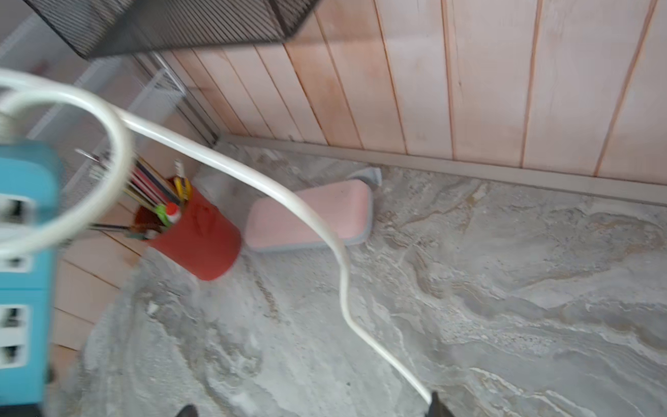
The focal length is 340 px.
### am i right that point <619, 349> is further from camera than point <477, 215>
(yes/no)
No

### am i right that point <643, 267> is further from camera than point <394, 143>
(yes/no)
No

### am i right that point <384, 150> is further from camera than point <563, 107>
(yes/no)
Yes

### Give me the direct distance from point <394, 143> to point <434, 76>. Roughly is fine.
0.12 meters

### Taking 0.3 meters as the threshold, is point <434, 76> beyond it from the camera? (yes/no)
Yes

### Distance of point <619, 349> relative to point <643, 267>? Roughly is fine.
0.07 meters

